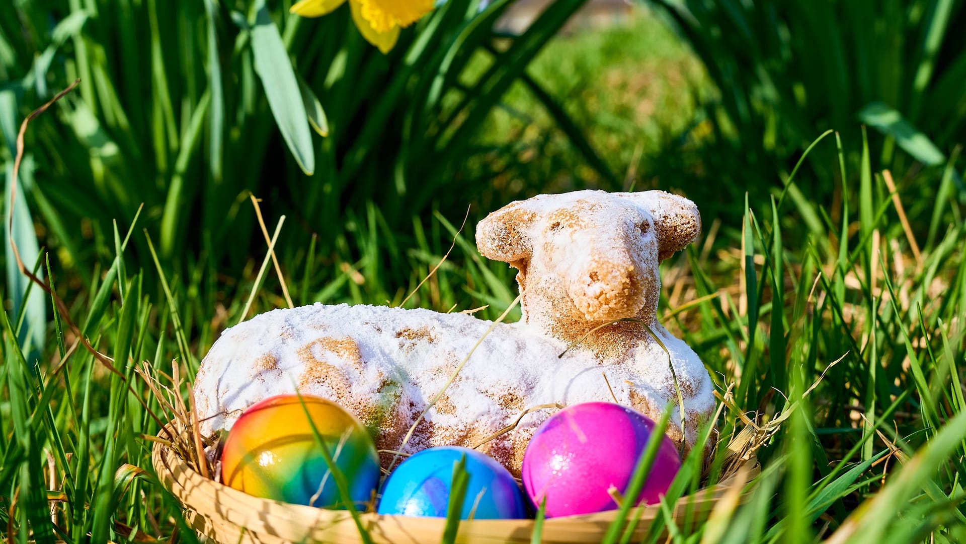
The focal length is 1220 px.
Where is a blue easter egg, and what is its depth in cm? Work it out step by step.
Location: (436, 483)
Opposite edges: (386, 483), (519, 491)
Span in pixels = sqrt((519 - 386)^2 + (491 - 483)^2) = 133 px
Actual span ≈ 4.5 cm
Depth = focal length * actual span / span in pixels = 1220 * 4.5 / 133 = 41.3 cm
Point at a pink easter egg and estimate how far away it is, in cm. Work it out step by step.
Location: (592, 459)
Opposite edges: (522, 470), (673, 447)
Span in pixels = sqrt((673 - 522)^2 + (470 - 447)^2) = 153 px
Actual span ≈ 5.2 cm
Depth = focal length * actual span / span in pixels = 1220 * 5.2 / 153 = 41.5 cm
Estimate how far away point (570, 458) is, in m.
0.417
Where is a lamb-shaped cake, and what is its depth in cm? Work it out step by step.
Location: (511, 361)
Opposite edges: (198, 404), (658, 295)
Span in pixels = sqrt((658 - 198)^2 + (404 - 295)^2) = 473 px
Actual span ≈ 17.6 cm
Depth = focal length * actual span / span in pixels = 1220 * 17.6 / 473 = 45.4 cm
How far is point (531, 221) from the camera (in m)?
0.471
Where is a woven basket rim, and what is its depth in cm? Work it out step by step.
Location: (321, 518)
Opposite edges: (161, 479), (750, 479)
Span in pixels = 750 - 161 = 589 px
Actual span ≈ 19.4 cm
Depth = focal length * actual span / span in pixels = 1220 * 19.4 / 589 = 40.2 cm
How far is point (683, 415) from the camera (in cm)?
45.0
